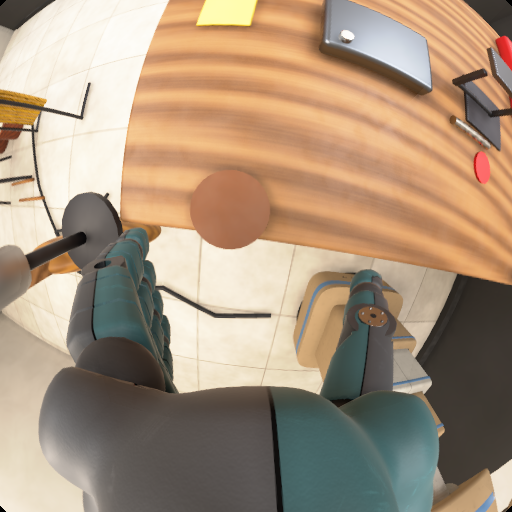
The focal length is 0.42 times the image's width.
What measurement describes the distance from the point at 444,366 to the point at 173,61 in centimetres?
208.1

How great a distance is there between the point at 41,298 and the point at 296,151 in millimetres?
2167

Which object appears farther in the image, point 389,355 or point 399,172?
point 399,172

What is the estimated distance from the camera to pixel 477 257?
254 millimetres

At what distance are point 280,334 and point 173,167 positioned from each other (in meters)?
1.15

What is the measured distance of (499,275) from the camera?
0.879 ft

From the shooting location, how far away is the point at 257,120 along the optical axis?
8.01 inches

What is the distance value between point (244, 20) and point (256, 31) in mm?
24

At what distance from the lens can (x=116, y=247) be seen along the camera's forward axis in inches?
4.18

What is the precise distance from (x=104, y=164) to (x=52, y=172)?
1.622ft

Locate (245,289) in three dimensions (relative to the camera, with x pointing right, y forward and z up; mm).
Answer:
(-54, 1096, -172)

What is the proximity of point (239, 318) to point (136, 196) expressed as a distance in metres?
1.02

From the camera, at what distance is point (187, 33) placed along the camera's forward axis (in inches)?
6.21

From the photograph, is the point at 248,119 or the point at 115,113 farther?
the point at 115,113

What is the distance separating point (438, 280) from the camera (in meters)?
1.09

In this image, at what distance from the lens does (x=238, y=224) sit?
0.778 feet

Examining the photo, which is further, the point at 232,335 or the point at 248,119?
the point at 232,335

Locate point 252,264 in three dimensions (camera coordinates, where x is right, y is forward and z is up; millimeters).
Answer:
(-17, 1051, -41)

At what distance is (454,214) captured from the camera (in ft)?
0.76

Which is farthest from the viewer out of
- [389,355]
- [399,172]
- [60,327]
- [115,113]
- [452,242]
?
[60,327]

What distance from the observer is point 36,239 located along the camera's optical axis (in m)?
1.00

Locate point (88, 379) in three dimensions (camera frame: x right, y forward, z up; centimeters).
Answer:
(-3.3, 2.9, -2.5)

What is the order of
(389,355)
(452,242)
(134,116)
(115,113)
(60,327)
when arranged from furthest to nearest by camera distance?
(60,327) → (115,113) → (452,242) → (134,116) → (389,355)
